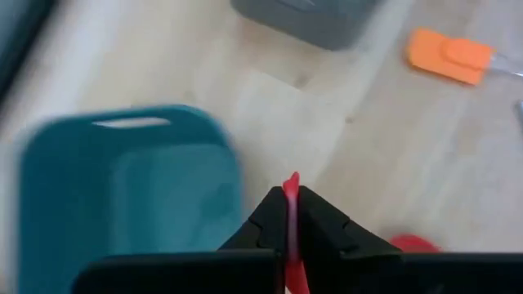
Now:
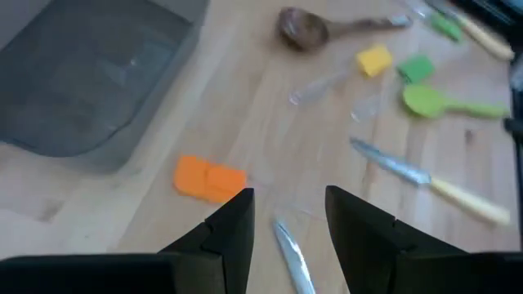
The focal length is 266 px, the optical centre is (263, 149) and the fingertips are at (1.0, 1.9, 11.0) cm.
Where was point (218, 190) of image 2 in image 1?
[458, 65]
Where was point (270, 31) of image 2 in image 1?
out of view
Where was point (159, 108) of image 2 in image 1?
out of view
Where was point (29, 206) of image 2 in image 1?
[286, 75]
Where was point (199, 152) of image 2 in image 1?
[435, 26]
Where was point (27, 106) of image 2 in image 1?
out of view
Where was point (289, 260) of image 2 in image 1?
out of view
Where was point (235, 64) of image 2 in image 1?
out of view
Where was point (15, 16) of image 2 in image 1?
out of view
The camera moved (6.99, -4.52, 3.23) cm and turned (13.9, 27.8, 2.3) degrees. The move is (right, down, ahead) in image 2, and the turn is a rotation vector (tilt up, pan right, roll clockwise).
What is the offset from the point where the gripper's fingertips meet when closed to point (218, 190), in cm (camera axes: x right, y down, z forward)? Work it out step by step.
In image 1: (458, 65)
Lens distortion: small
Without the rotation = (458, 65) rotated by (-13.9, -27.8, -2.3) degrees = (297, 138)
Disparity in x = 297 - 218 = 79 px
Pixels from centre = 297 - 263 = 34 px
Depth = (focal length · move right - pixels from centre · move ahead) / disparity = (266 · 6.99 - 34 · 3.23) / 79 = (1859.34 - 109.82) / 79 = 1749.52 / 79 = 22.1 cm
Right of the camera = (x - centre x) · depth / focal length = (218 - 263) · 22.1 / 266 = -3.7 cm
Down from the camera = (y - centre y) · depth / focal length = (190 - 149) · 22.1 / 266 = 3.4 cm
From the fingertips = (right, down, depth) - fingertips = (-3.7, 3.4, 22.1) - (1.0, 1.9, 11.0) = (-4.7, 1.5, 11.1) cm
If I closed now, would that point be between the fingertips? no
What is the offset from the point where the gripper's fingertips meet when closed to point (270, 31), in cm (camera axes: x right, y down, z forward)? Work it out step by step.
In image 1: out of view, so can't triangulate
Depth by eye ≈ 29.6 cm
Right of the camera ≈ 0.8 cm
Down from the camera ≈ -13.3 cm
From the fingertips = (right, down, depth) - fingertips = (0.8, -13.3, 29.6) - (1.0, 1.9, 11.0) = (-0.2, -15.2, 18.6) cm
If I closed now, would that point be between the fingertips? no
